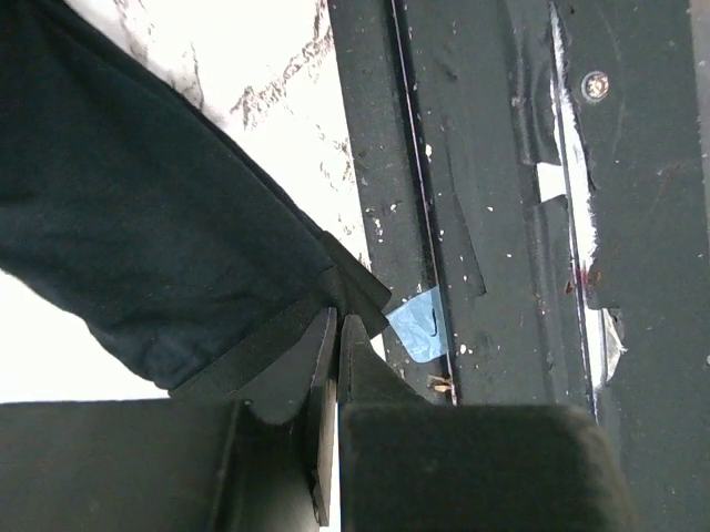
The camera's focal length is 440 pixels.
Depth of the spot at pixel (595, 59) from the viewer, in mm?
180 millimetres
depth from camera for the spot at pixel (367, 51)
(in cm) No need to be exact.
18 centimetres
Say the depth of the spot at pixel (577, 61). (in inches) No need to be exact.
7 inches
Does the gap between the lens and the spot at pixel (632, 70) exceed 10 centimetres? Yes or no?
Yes
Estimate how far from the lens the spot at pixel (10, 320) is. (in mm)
174 millimetres
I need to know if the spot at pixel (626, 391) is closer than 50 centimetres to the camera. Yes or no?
Yes
